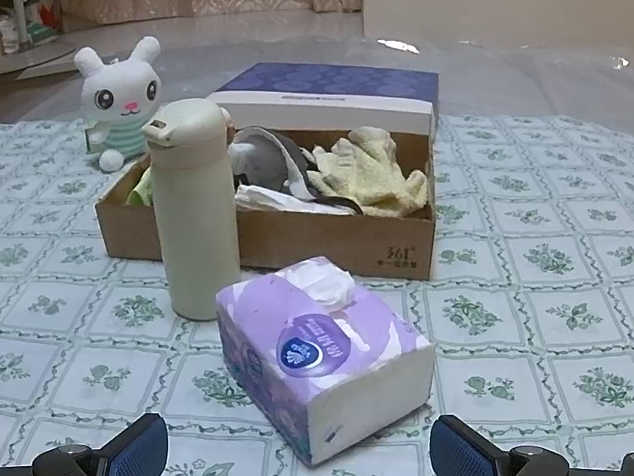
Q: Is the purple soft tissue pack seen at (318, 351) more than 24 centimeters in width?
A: no
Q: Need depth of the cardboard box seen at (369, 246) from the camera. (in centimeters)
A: roughly 47.5 centimeters
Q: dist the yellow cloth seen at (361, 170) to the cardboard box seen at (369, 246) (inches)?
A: roughly 4.6 inches
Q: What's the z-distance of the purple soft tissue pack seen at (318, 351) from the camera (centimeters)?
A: roughly 31.5 centimeters
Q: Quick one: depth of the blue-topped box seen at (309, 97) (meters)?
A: roughly 0.762 meters
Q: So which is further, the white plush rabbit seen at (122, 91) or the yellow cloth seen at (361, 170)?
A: the white plush rabbit
